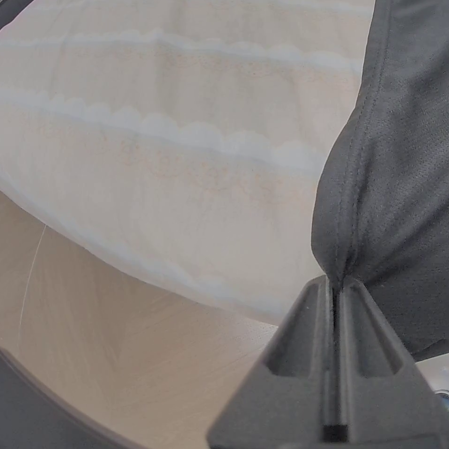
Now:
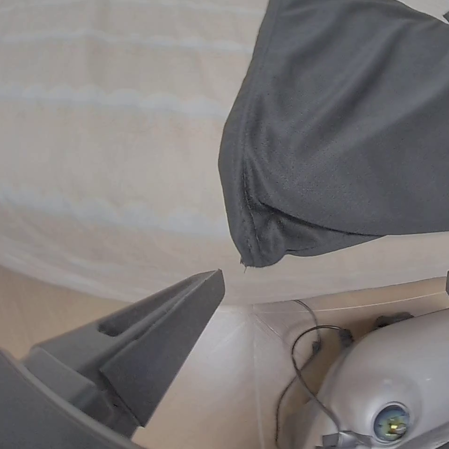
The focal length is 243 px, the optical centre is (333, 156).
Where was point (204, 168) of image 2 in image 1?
[299, 249]
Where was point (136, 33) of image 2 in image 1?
[217, 39]
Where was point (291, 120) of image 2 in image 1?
[413, 187]
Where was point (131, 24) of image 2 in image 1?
[212, 26]
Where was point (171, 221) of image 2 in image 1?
[254, 301]
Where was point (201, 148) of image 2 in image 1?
[295, 220]
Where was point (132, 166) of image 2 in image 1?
[209, 235]
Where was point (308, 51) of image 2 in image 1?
[432, 72]
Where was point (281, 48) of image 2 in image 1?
[399, 68]
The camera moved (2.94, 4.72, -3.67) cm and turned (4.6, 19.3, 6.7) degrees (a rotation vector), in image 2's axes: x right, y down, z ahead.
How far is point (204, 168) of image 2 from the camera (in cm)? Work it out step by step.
Match in image 1: (299, 249)
Lens distortion: too large to triangulate
Depth ~ 12.9 cm
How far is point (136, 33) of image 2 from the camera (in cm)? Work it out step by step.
Match in image 1: (217, 39)
Lens distortion: too large to triangulate
Depth ~ 16.7 cm
